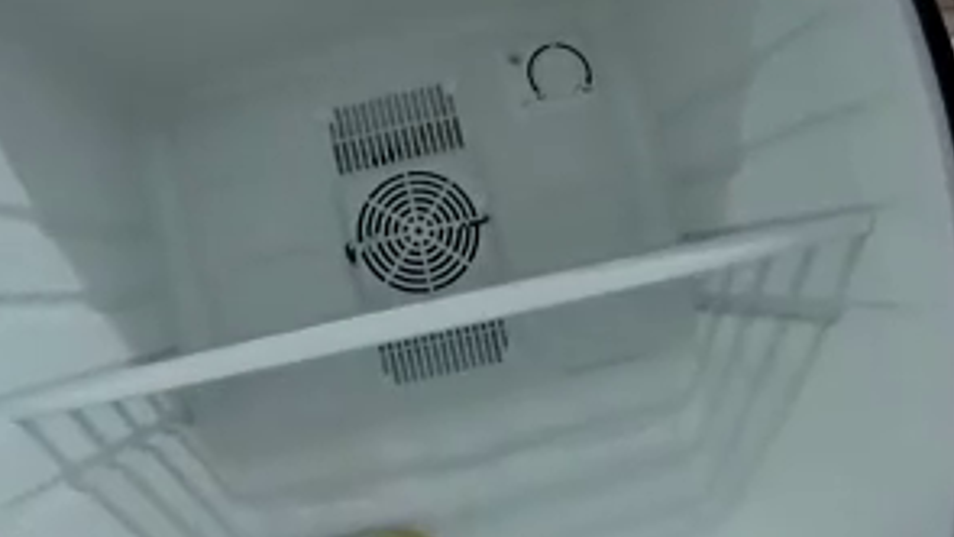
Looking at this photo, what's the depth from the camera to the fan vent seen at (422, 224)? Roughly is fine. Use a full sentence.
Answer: The depth of the fan vent seen at (422, 224) is 32 centimetres.
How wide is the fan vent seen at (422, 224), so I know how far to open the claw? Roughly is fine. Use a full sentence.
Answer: In reality, the fan vent seen at (422, 224) is 8 centimetres wide.
